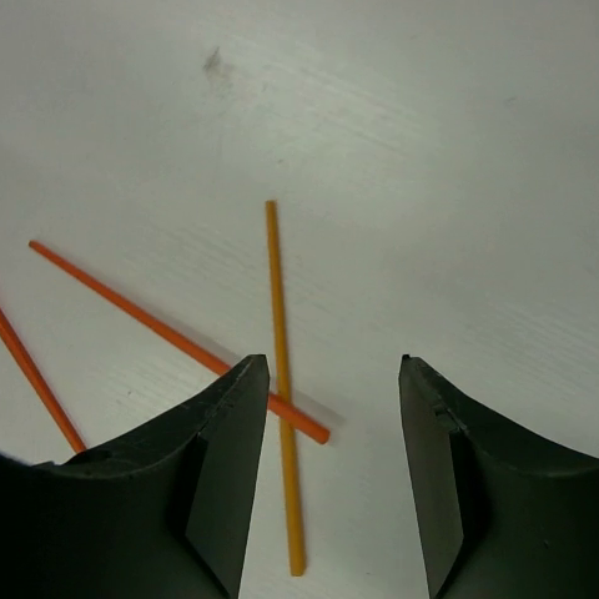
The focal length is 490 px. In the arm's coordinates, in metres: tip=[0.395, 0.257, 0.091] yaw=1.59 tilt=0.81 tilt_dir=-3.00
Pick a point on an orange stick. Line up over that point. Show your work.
Orange stick: at (26, 362)
Spot straight below the gripper: (358, 332)
Offset right in the picture ≈ -0.175 m
Offset up in the picture ≈ -0.018 m
Picture right, in the arm's axes = (cos(yaw), sin(yaw)) = (cos(1.59), sin(1.59)) = (-0.019, 1.000)
Picture up, in the arm's axes = (-sin(yaw), cos(yaw)) = (-1.000, -0.019)
Move = offset right × picture right + offset up × picture up = -0.175 × (-0.019, 1.000) + (-0.018) × (-1.000, -0.019) = (0.021, -0.175) m
Target = tip + move = (0.395, 0.257) + (0.021, -0.175) = (0.416, 0.082) m
Length of the move = √(0.021² + (-0.175)²) = 0.176 m
Lined up before moving (within 0.02 m)? 0.176 ≥ 0.02, so no
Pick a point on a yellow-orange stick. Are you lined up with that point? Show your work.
Yellow-orange stick: at (295, 530)
Spot straight below the gripper: (358, 332)
Offset right in the picture ≈ -0.032 m
Offset up in the picture ≈ -0.100 m
Picture right, in the arm's axes = (cos(yaw), sin(yaw)) = (cos(1.59), sin(1.59)) = (-0.019, 1.000)
Picture up, in the arm's axes = (-sin(yaw), cos(yaw)) = (-1.000, -0.019)
Move = offset right × picture right + offset up × picture up = -0.032 × (-0.019, 1.000) + (-0.100) × (-1.000, -0.019) = (0.101, -0.030) m
Target = tip + move = (0.395, 0.257) + (0.101, -0.030) = (0.496, 0.227) m
Length of the move = √(0.101² + (-0.030)²) = 0.105 m
Lined up (within 0.02 m)? 0.105 ≥ 0.02, so no
